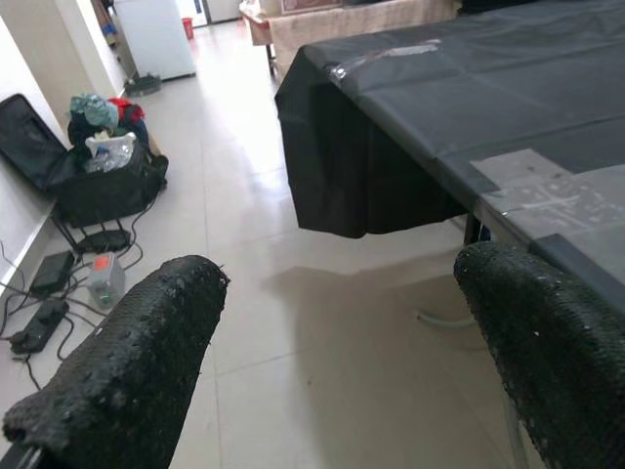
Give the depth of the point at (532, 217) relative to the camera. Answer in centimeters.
Around 24.9 centimeters.

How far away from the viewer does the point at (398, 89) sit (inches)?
That's 18.8 inches.

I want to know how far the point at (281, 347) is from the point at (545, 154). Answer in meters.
My estimate is 0.830 meters.

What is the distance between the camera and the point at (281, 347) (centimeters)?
Looks like 101.3 centimeters.

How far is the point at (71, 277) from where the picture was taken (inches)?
That's 52.0 inches.

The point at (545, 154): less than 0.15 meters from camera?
Nope

